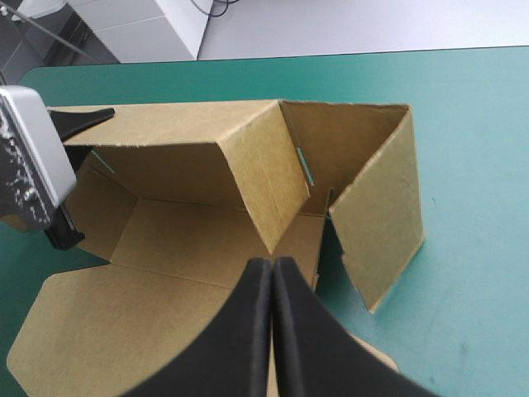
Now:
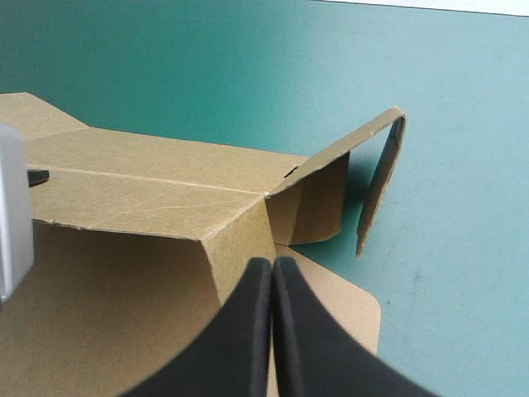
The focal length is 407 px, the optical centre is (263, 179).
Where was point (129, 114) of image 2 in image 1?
hidden
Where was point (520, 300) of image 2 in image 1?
out of view
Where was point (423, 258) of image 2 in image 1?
[471, 328]
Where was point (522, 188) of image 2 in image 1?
out of view
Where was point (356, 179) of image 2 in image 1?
hidden
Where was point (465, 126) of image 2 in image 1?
[518, 173]
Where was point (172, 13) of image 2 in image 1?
[218, 84]
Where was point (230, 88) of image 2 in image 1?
hidden
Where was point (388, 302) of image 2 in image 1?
[431, 379]
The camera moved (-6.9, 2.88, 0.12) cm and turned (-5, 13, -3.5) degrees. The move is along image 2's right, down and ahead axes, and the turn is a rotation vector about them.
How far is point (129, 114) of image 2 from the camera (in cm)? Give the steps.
In image 1: hidden, so can't triangulate
Depth: about 51.9 cm
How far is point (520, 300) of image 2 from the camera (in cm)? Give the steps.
In image 1: out of view, so can't triangulate
Depth: about 38.1 cm
